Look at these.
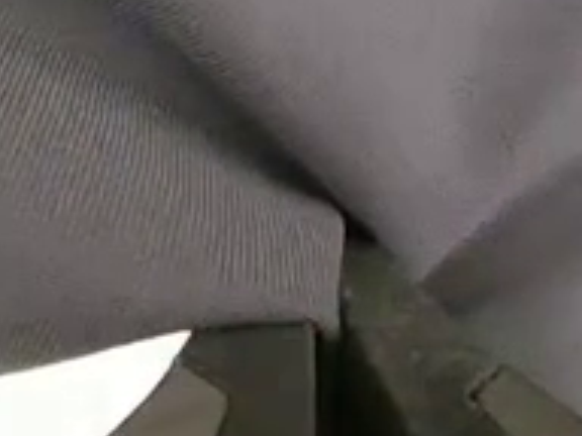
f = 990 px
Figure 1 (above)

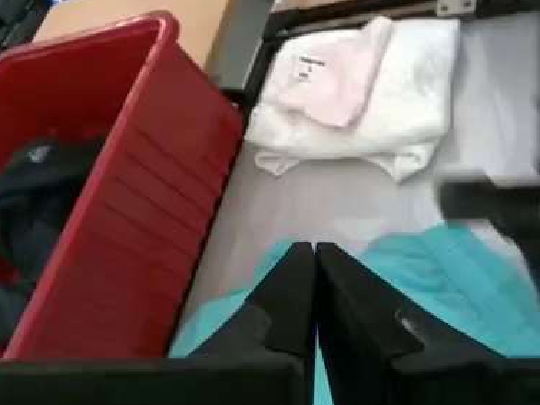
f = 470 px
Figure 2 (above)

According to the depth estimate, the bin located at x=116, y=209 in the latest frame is 48.8 centimetres from the camera.
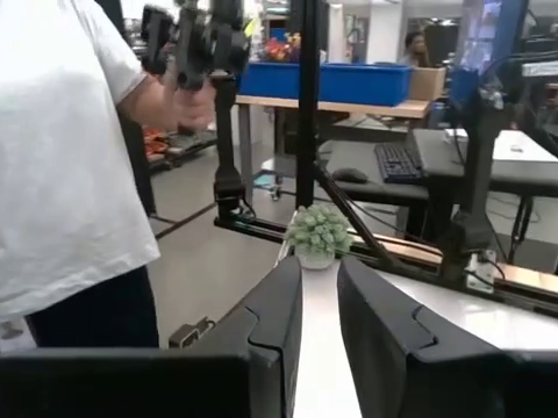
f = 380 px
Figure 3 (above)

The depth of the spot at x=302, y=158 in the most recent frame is 78.2 centimetres.
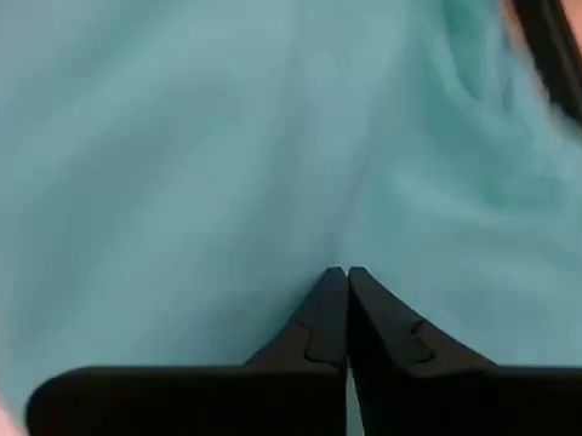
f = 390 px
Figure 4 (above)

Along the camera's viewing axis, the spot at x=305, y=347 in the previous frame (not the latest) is 67.2 centimetres out.
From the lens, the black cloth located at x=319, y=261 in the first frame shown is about 9.6 centimetres away.
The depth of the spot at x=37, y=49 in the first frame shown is 9.1 centimetres.
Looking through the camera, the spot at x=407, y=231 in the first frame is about 10.6 centimetres away.
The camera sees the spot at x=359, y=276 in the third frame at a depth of 8.9 centimetres.
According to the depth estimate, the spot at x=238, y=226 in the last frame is 14.6 centimetres from the camera.
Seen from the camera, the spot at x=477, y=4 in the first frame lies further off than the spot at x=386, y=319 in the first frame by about 2.1 centimetres.
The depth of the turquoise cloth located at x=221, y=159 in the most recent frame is 15.0 centimetres.
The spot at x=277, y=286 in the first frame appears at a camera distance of 9.0 centimetres.
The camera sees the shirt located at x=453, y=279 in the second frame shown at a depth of 43.5 centimetres.
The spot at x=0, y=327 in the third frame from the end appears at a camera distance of 56.7 centimetres.
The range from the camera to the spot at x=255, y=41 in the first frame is 9.4 centimetres.
